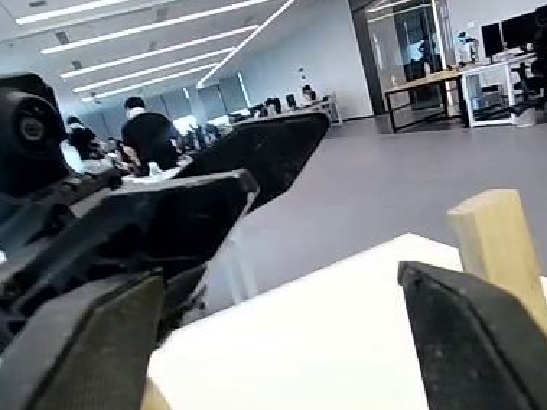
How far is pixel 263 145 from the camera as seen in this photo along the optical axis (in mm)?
157

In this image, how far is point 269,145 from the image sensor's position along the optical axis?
0.157 m

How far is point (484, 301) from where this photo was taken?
0.070 meters

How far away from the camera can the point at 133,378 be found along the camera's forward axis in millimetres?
83

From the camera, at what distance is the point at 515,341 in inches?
2.41

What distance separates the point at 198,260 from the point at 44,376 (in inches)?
3.36

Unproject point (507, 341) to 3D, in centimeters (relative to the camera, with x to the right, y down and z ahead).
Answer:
(3.4, 2.0, 6.1)

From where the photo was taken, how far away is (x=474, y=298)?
71 mm

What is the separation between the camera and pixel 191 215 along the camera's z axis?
14.2 centimetres

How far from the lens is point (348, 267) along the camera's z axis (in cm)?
75.0

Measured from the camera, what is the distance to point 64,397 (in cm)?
6.2

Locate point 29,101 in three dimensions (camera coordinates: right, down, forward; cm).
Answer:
(-10.3, -4.3, 19.4)

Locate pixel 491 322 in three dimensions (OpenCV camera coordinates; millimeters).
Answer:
(33, 18, 65)

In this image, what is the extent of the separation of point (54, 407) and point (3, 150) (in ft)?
0.510
